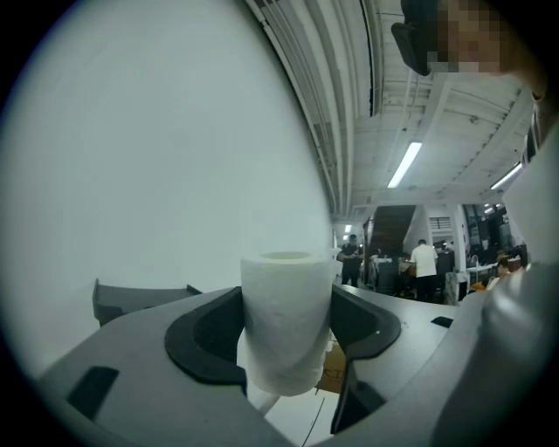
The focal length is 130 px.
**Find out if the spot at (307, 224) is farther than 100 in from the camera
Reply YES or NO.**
NO

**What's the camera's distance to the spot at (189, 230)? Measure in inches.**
approx. 9.6 in

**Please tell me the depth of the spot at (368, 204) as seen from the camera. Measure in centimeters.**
approx. 333.8 cm

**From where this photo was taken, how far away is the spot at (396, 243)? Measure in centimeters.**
approx. 343.4 cm

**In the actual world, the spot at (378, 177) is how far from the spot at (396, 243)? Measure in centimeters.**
approx. 253.9 cm

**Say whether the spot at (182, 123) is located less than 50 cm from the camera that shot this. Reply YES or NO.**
YES

